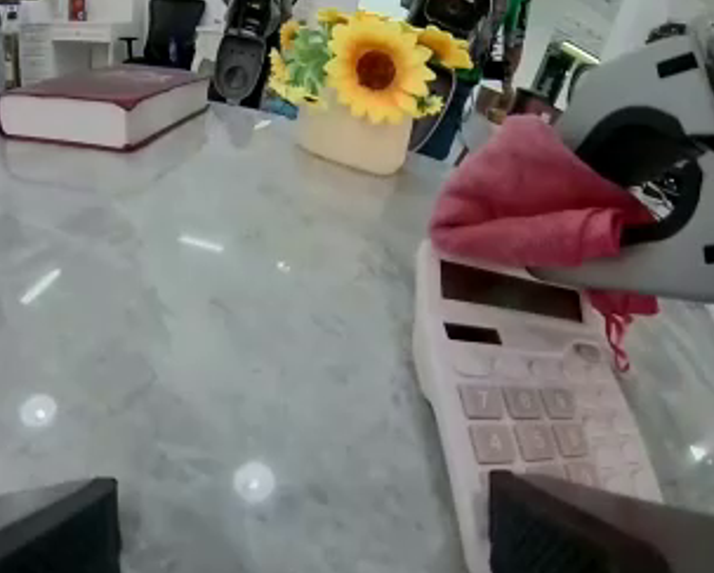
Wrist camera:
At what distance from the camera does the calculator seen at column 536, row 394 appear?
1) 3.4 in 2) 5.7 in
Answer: 2
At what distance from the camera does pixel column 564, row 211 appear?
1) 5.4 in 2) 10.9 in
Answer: 1
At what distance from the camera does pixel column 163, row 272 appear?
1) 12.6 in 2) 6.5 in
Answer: 2
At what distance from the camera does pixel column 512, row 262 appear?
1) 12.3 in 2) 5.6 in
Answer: 2
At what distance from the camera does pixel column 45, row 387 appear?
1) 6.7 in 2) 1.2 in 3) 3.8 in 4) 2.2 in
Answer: 3
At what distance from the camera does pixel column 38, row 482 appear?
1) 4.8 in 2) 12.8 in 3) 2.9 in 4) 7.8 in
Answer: 3
